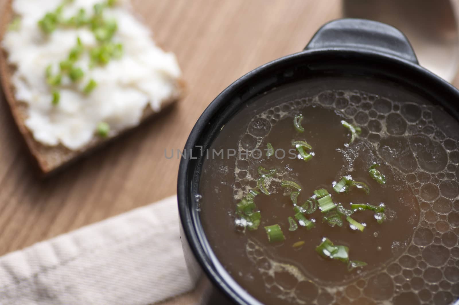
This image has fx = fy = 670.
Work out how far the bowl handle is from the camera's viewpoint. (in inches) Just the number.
11.1

